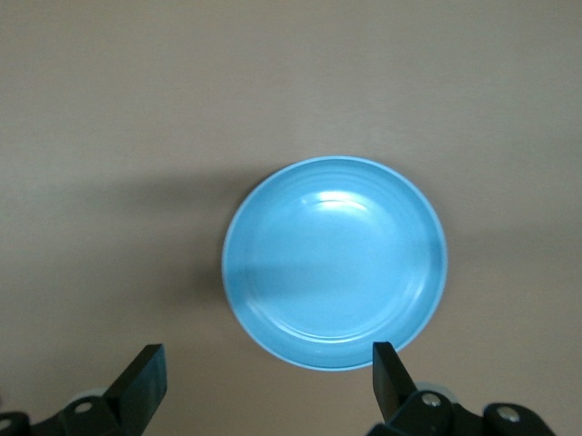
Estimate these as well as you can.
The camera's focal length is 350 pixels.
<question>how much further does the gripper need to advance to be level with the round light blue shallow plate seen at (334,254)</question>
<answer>17 cm</answer>
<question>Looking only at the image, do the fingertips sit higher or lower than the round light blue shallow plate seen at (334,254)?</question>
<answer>lower</answer>
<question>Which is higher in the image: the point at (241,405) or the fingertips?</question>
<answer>the fingertips</answer>
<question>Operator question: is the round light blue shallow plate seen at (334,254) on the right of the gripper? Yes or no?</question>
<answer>yes</answer>
